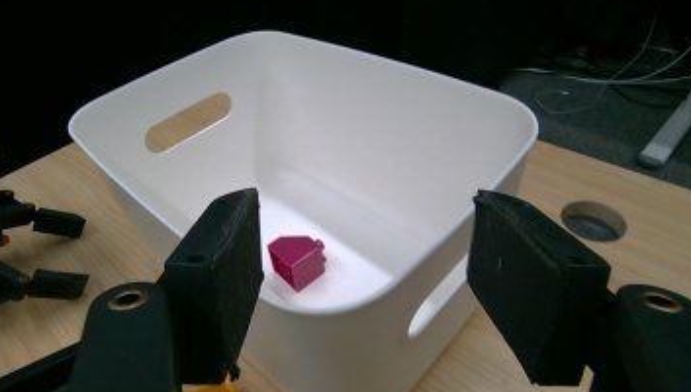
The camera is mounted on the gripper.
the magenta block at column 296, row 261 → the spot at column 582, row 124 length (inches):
63.3
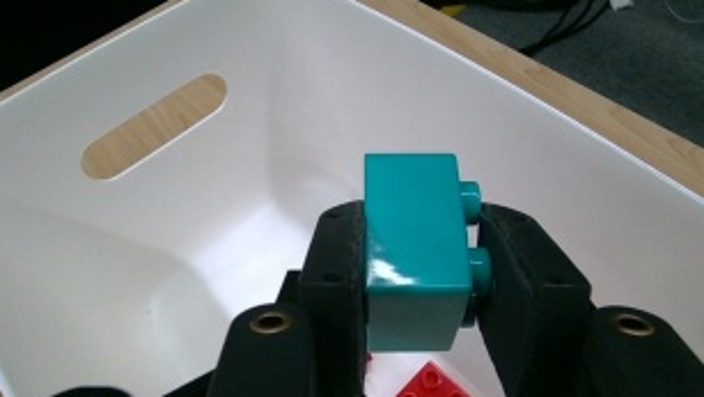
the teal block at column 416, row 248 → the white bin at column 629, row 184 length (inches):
4.2
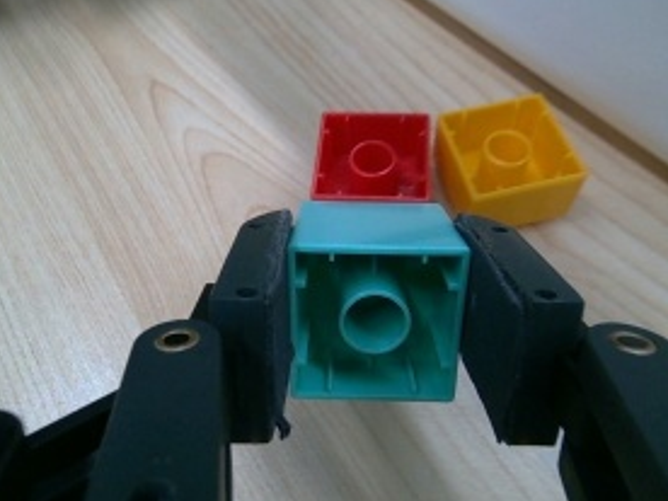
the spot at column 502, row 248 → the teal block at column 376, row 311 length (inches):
1.0
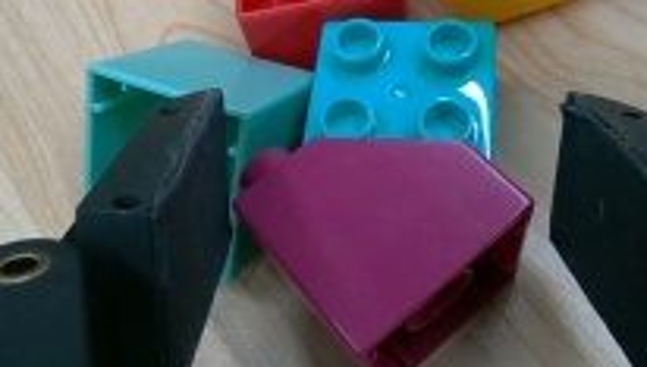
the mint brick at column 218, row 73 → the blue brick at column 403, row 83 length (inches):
1.3
